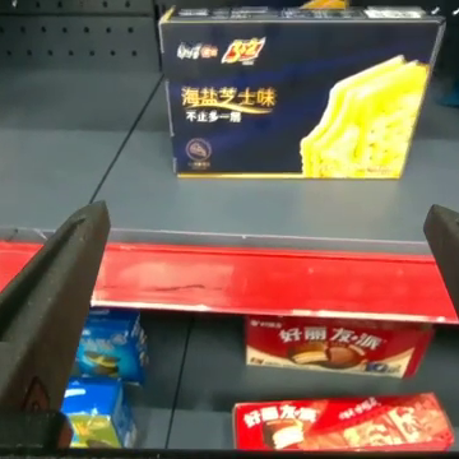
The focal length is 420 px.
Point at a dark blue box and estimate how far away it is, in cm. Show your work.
Pixel: (300, 94)
Endpoints: (166, 89), (427, 92)
Apparent span = √((427 − 166)² + (92 − 89)²) = 261 px
Physical span ≈ 17.3 cm
Depth = focal length × physical span / apparent span = 420 × 17.3 / 261 = 27.8 cm
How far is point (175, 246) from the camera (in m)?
0.270
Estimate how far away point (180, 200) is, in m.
0.298
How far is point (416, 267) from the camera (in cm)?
25.3
